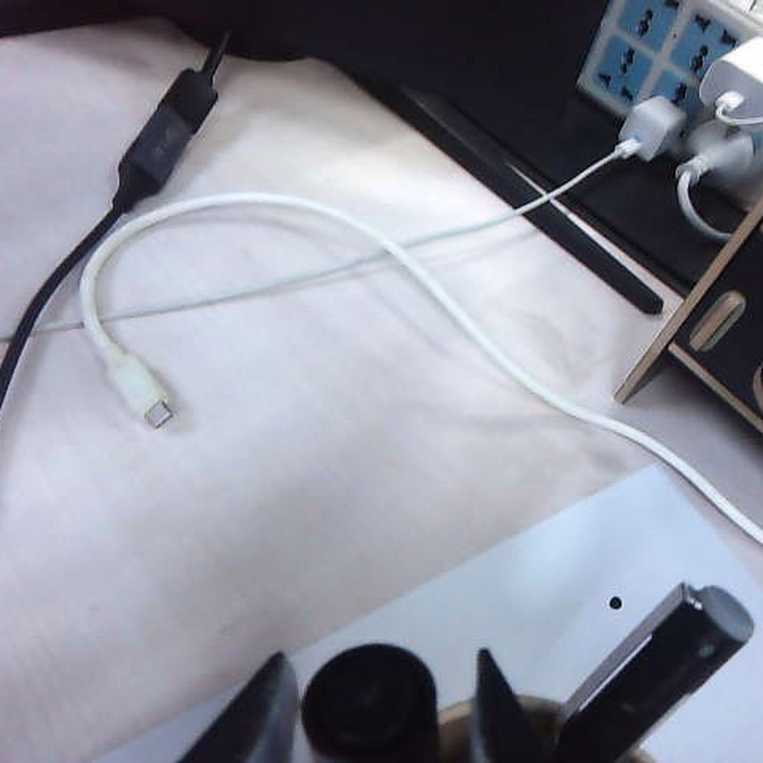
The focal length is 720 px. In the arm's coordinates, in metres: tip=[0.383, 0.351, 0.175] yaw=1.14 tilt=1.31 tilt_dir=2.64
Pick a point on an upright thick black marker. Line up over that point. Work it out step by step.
Upright thick black marker: pixel (369, 700)
Spot straight below the gripper: (380, 677)
Gap right in the picture ≈ -0.001 m
Gap up in the picture ≈ -0.003 m
Picture right, in the arm's axes = (cos(yaw), sin(yaw)) = (cos(1.14), sin(1.14)) = (0.418, 0.909)
Picture up, in the arm's axes = (-sin(yaw), cos(yaw)) = (-0.909, 0.418)
Move = gap right × picture right + gap up × picture up = -0.001 × (0.418, 0.909) + (-0.003) × (-0.909, 0.418) = (0.002, -0.002) m
Goal = tip + move = (0.383, 0.351) + (0.002, -0.002) = (0.385, 0.349) m
Distance to move = √(0.002² + (-0.002)²) = 0.003 m
Lined up before moving (within 0.02 m)? 0.003 < 0.02, so yes
